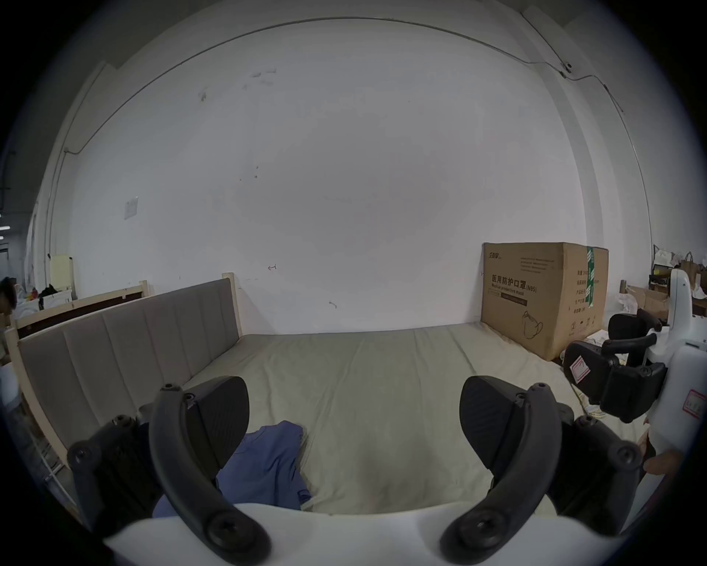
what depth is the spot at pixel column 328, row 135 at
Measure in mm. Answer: 1002 millimeters or so.
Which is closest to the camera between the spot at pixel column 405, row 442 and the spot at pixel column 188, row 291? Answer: Looks like the spot at pixel column 405, row 442.
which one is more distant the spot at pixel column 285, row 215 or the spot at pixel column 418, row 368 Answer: The spot at pixel column 285, row 215 lies farther out.
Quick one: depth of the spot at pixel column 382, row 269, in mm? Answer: Around 1123 millimeters.
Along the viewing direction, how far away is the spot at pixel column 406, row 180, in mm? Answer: Around 1053 millimeters.
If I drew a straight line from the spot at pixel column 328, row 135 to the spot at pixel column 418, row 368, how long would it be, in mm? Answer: Straight line: 1268 millimeters.
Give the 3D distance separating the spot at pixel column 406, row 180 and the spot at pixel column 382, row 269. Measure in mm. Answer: 520 millimeters or so.
